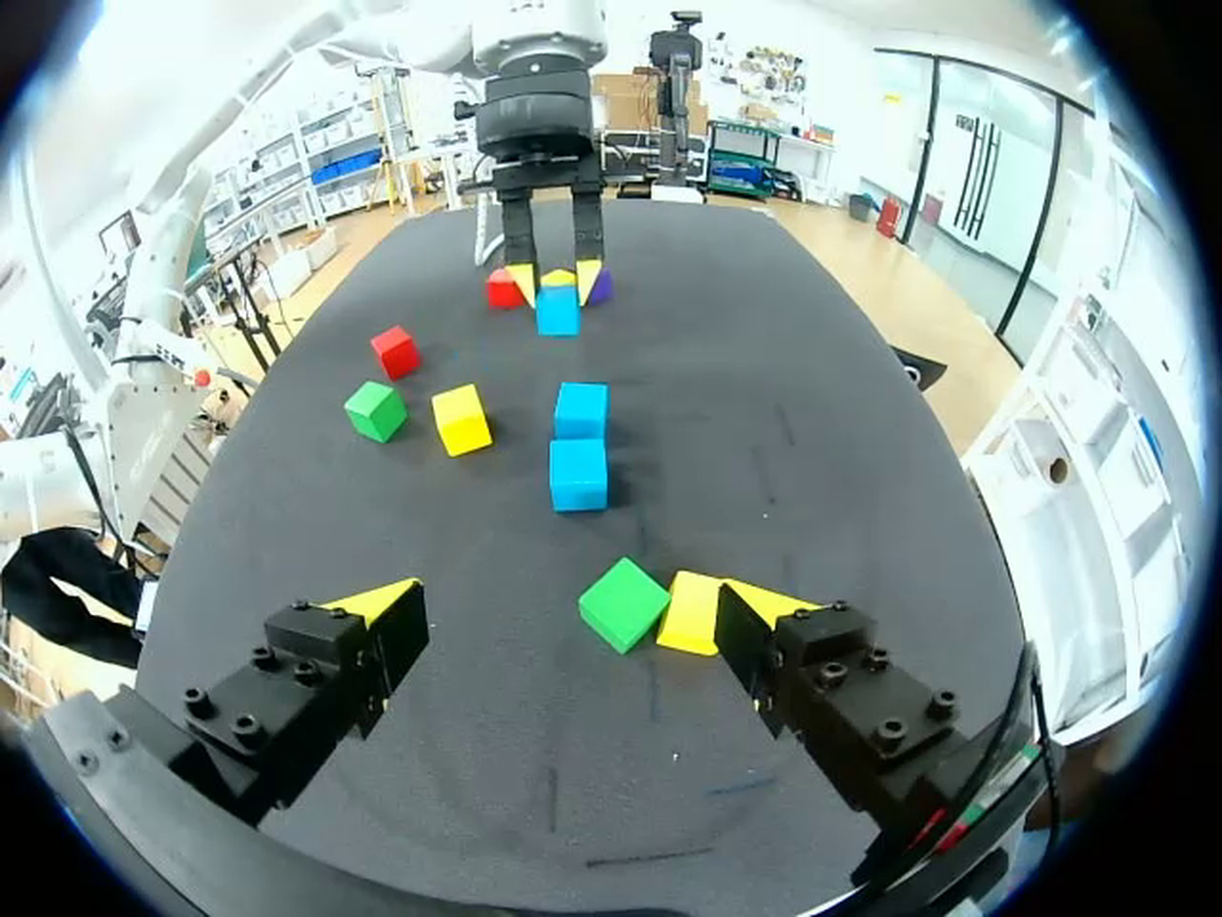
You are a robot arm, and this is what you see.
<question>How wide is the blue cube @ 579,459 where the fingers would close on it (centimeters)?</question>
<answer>2.9 centimeters or so.</answer>
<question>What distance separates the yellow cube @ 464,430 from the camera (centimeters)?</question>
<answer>Approximately 24.6 centimeters.</answer>
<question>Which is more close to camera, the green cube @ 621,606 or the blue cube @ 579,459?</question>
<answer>It's the green cube.</answer>
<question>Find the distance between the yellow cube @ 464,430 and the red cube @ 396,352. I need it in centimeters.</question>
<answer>Best guess: 11.6 centimeters.</answer>
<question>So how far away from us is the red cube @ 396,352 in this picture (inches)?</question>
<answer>About 11.8 inches.</answer>
